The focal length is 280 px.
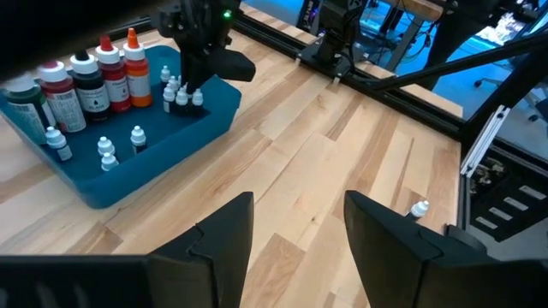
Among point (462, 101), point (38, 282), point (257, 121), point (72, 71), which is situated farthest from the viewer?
point (462, 101)

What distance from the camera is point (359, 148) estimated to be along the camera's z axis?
519 millimetres

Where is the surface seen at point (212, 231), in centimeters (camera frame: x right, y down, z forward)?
(-1.6, 1.9, 7.2)

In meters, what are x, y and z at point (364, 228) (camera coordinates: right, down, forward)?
(0.027, 0.022, 0.085)

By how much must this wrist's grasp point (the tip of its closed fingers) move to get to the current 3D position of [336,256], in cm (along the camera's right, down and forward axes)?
(6.7, 10.9, 24.6)

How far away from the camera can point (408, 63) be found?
2.704m

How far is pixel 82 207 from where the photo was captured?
321 mm

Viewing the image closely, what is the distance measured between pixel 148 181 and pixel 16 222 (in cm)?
13.5

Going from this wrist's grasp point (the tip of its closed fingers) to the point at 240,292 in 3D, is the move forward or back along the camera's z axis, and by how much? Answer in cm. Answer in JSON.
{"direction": "back", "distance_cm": 2.4}

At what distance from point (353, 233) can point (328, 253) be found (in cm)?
28.2

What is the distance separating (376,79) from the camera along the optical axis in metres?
0.660

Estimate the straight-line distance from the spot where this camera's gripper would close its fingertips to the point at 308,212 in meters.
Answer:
0.291

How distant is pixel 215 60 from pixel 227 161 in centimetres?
14.6

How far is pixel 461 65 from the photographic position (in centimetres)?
54.2

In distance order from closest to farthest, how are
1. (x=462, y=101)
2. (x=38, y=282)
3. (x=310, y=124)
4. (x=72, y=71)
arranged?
(x=38, y=282) < (x=72, y=71) < (x=310, y=124) < (x=462, y=101)

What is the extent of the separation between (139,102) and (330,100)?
0.378 m

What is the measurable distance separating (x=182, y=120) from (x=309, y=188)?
9.25 inches

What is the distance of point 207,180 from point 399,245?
0.347m

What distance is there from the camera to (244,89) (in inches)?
22.09

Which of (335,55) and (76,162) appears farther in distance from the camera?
(335,55)

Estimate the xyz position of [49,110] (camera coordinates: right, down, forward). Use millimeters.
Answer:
(-283, -57, 343)

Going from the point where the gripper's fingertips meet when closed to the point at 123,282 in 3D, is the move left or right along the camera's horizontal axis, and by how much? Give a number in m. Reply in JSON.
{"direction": "left", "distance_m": 0.029}

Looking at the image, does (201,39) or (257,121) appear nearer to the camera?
(201,39)

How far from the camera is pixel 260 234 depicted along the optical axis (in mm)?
351

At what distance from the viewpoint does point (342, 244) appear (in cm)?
36.9

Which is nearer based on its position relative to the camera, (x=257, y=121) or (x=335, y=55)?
(x=257, y=121)

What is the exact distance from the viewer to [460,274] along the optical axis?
4.7 centimetres
